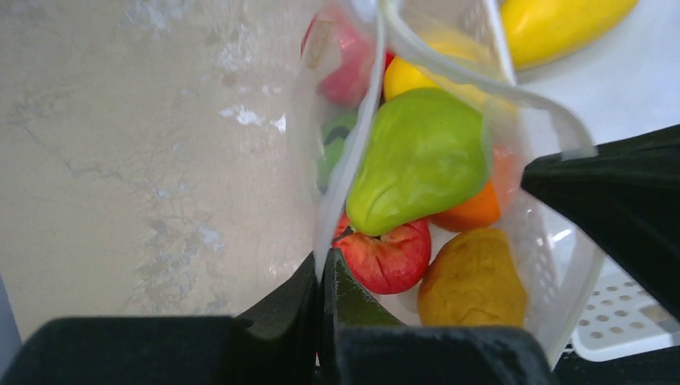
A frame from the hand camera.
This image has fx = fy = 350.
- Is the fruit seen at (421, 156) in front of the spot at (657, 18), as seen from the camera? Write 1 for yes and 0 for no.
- 1
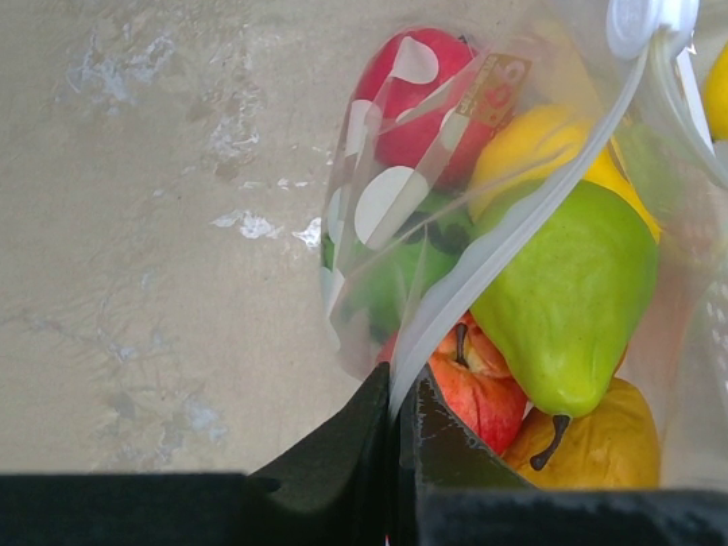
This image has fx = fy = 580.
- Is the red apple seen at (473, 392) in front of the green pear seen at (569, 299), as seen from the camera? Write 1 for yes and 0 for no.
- 0
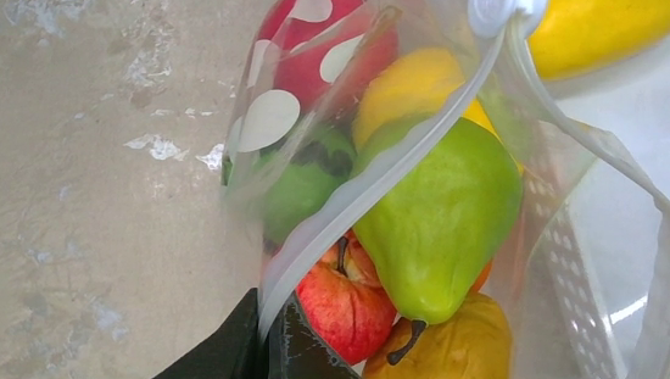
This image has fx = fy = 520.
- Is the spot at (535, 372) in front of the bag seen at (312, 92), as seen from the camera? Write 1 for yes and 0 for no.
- 0
